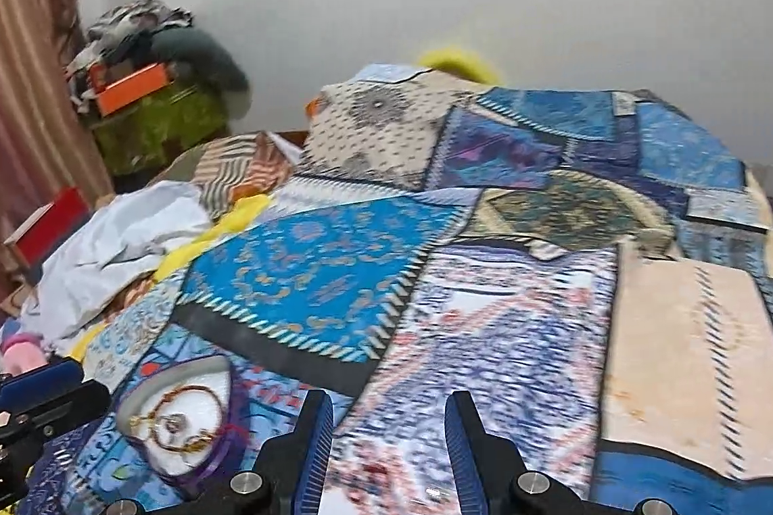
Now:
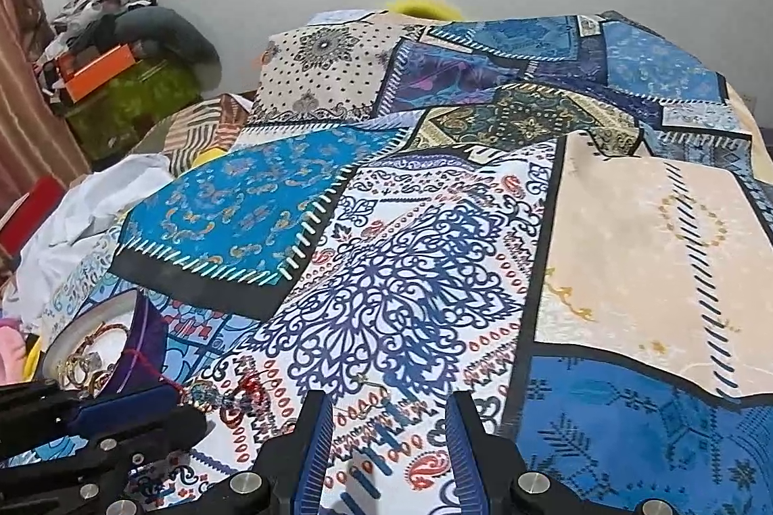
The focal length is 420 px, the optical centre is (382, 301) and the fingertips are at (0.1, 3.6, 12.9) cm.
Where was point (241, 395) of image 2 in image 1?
[364, 476]
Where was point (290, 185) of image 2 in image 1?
[365, 260]
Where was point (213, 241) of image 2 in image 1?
[289, 308]
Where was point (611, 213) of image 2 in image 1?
[656, 320]
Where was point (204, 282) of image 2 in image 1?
[286, 351]
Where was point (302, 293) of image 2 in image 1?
[391, 376]
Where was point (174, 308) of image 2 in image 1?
[254, 373]
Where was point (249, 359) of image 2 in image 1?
[368, 444]
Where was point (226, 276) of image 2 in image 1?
[308, 346]
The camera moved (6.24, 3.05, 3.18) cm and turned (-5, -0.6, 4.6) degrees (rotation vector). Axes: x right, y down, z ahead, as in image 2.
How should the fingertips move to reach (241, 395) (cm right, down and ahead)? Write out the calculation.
Match in image 1: (364, 476)
Lens distortion: small
Corrected for the turn = (364, 476) rotated by (5, 0.6, -4.6) degrees = (381, 435)
Parallax in x = 381 − 241 = 140 px
Pixels from centre = 381 − 382 = -1 px
Depth = (focal length × move right − pixels from centre × move ahead) / parallax = (420 × 6.24 − (-1) × 3.18) / 140 = (2620.8 − (-3.18)) / 140 = 2623.98 / 140 = 18.7 cm
Right of the camera ≈ -6.7 cm
Down from the camera ≈ 4.4 cm
From the fingertips = (right, down, depth) − fingertips = (-6.7, 4.4, 18.7) − (0.1, 3.6, 12.9) = (-6.8, 0.8, 5.8) cm
Is that point where the fingertips would close? no
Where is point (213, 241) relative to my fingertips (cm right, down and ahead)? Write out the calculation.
Match in image 1: (289, 308)
Lens distortion: too large to triangulate
Depth ≈ 32.6 cm
Right of the camera ≈ -14.1 cm
Down from the camera ≈ -5.0 cm
From the fingertips = (right, down, depth) − fingertips = (-14.1, -5.0, 32.6) − (0.1, 3.6, 12.9) = (-14.2, -8.6, 19.7) cm
Is that point where the fingertips would close? no
